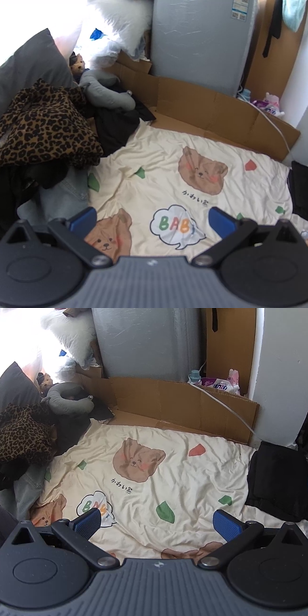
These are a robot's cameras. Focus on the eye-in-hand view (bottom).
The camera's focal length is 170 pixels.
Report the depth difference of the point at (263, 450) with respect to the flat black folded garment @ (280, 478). 9.6 cm more distance.
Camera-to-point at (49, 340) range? I'd say 70.3 cm.
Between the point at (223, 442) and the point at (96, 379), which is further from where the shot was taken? The point at (96, 379) is further.
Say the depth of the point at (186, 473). About 63.3 cm.
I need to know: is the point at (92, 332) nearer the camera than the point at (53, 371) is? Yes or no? Yes
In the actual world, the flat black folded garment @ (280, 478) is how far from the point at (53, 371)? Just about 125.5 cm.
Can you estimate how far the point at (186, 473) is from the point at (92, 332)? I get 87.1 cm.
